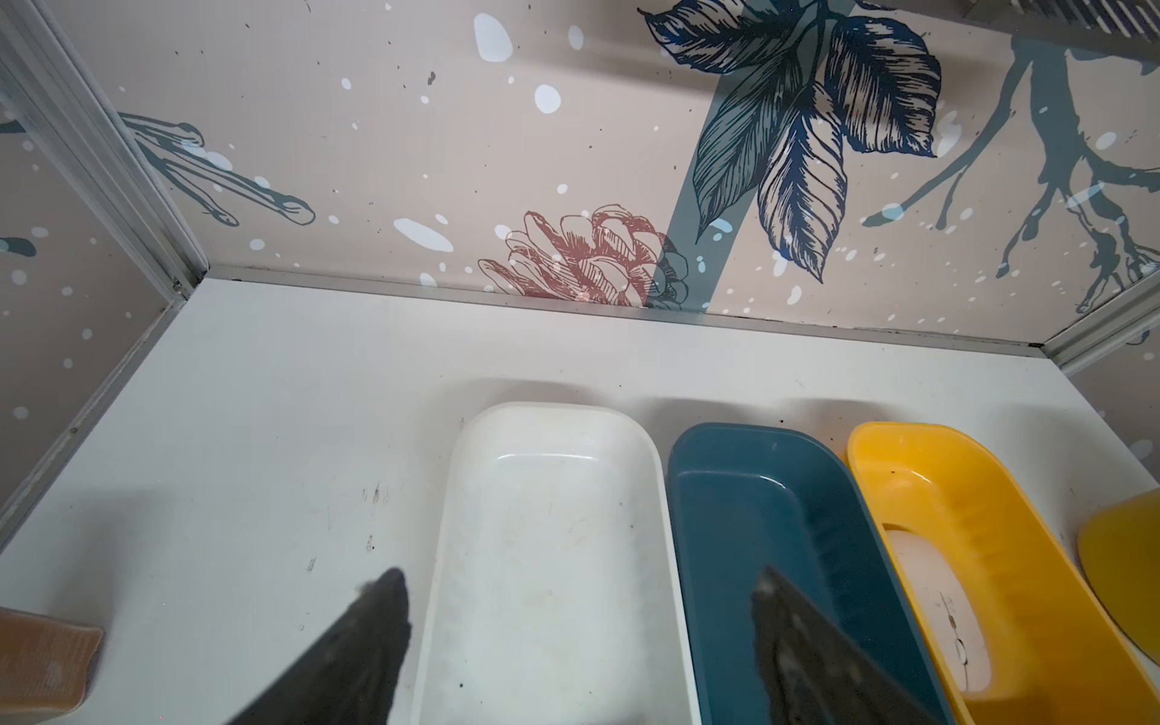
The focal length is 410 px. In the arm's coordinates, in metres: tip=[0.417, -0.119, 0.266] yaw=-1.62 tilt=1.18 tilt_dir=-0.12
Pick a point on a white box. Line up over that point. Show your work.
White box: at (539, 533)
Going straight down, the gripper lands at: (515, 679)
Error right in the picture ≈ 0.012 m
Error up in the picture ≈ 0.092 m
Picture right, in the arm's axes = (cos(yaw), sin(yaw)) = (cos(-1.62), sin(-1.62)) = (-0.049, -0.999)
Picture up, in the arm's axes = (-sin(yaw), cos(yaw)) = (0.999, -0.049)
Move = error right × picture right + error up × picture up = 0.012 × (-0.049, -0.999) + 0.092 × (0.999, -0.049) = (0.091, -0.016) m
Goal = tip + move = (0.417, -0.119) + (0.091, -0.016) = (0.508, -0.135) m
Distance to move = √(0.091² + (-0.016)²) = 0.092 m
Already lined up (within 0.02 m)? 0.092 ≥ 0.02, so no
